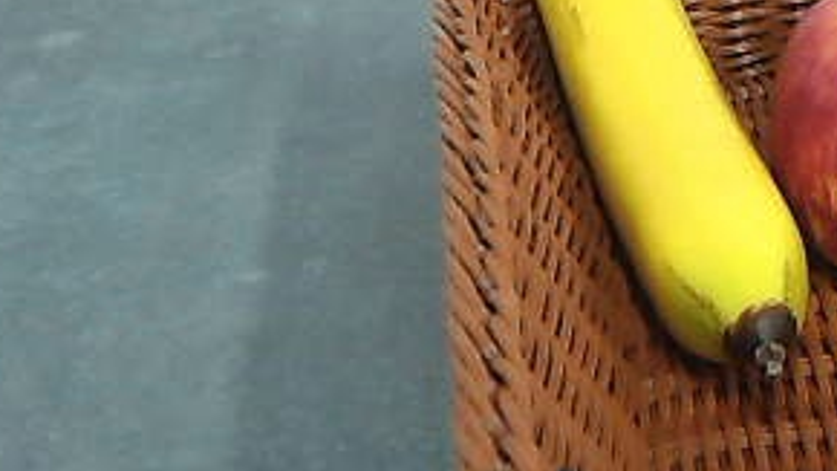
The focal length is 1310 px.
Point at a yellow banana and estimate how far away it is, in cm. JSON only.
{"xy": [699, 212], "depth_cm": 28.4}
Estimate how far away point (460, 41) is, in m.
0.332
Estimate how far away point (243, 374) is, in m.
0.335
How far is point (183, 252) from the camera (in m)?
0.385
